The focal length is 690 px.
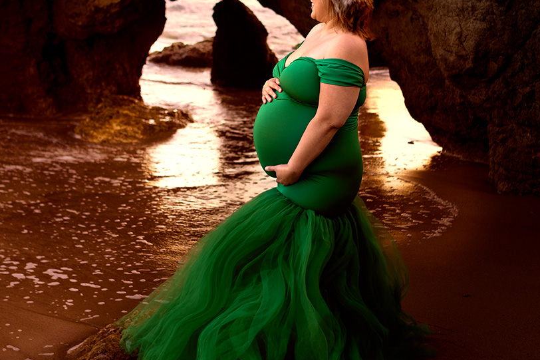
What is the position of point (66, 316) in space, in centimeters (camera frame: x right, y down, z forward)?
(-107, 72, 357)

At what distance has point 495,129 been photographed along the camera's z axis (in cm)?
612

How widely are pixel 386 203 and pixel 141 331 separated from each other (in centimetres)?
333

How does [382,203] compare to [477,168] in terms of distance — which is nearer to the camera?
[382,203]

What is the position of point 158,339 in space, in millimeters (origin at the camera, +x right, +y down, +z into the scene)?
(-439, 624, 2702)

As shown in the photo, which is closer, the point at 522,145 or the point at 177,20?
the point at 522,145

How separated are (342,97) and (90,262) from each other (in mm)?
2406

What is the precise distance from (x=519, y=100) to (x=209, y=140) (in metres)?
3.74

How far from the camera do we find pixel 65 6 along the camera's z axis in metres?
8.56

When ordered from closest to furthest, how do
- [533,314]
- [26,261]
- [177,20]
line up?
[533,314]
[26,261]
[177,20]

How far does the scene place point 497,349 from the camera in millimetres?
3195

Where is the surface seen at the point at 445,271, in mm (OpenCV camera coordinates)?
(1058, 550, 4305)

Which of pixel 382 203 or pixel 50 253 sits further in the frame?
pixel 382 203

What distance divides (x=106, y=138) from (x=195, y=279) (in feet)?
18.2

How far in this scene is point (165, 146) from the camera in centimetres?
788

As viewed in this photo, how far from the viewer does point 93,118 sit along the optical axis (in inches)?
338

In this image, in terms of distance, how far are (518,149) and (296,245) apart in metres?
3.86

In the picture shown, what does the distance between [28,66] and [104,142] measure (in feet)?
7.29

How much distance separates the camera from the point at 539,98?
18.7ft

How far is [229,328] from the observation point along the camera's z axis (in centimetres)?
256

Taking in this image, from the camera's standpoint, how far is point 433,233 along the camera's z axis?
5.05 metres

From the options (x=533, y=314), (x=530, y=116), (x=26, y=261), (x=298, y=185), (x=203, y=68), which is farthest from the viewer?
(x=203, y=68)

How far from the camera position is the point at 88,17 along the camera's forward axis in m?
8.48
